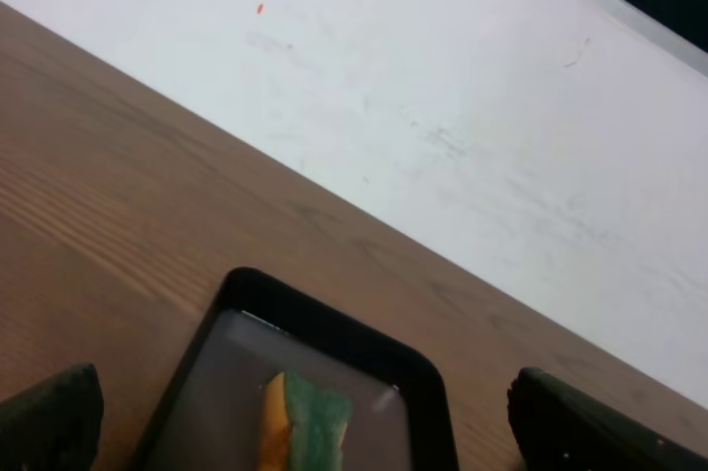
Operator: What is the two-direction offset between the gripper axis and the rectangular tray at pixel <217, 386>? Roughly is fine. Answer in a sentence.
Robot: The in-plane displacement from the gripper axis to the rectangular tray at pixel <217, 386> amounts to 0.06 m to the left and 0.14 m down.
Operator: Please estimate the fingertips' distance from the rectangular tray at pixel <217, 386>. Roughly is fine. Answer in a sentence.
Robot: The rectangular tray at pixel <217, 386> sits 0.20 m from the gripper's fingertips.
